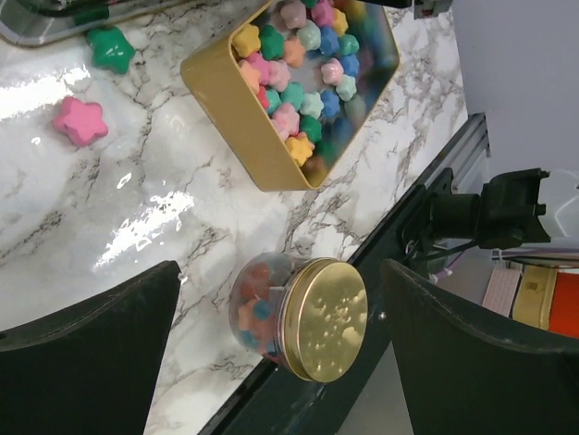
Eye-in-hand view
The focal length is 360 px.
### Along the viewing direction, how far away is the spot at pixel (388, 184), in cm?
~43.9 centimeters

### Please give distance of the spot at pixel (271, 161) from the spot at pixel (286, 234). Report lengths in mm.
~80 millimeters

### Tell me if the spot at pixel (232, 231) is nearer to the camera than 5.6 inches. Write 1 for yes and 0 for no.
0

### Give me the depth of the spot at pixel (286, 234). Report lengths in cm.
~30.8 centimeters

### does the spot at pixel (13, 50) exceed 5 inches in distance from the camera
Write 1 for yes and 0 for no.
1

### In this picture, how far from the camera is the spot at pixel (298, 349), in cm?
~21.9 centimeters

